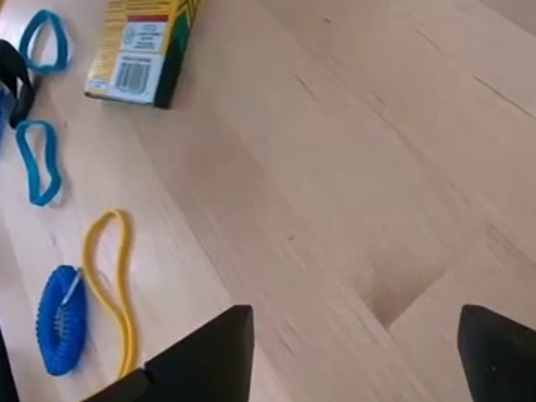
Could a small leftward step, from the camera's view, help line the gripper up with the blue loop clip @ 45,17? yes
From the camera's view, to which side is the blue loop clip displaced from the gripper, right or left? left
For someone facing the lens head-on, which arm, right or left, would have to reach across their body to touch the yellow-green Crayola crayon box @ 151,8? left
